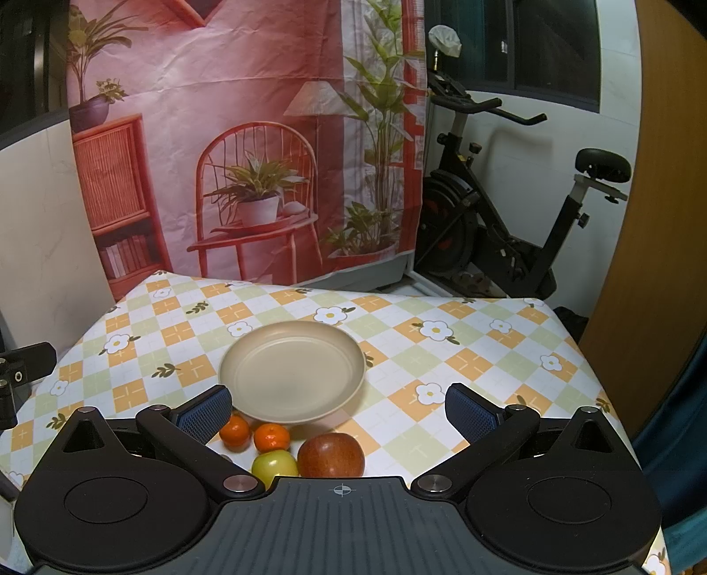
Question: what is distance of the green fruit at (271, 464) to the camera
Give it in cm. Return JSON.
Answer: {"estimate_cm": 28.7}

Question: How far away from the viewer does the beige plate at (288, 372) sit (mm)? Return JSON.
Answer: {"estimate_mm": 445}

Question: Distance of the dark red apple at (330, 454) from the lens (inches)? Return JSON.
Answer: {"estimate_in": 11.1}

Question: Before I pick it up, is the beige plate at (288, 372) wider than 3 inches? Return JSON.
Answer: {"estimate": true}

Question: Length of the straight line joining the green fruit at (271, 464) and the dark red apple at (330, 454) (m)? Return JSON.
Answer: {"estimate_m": 0.059}

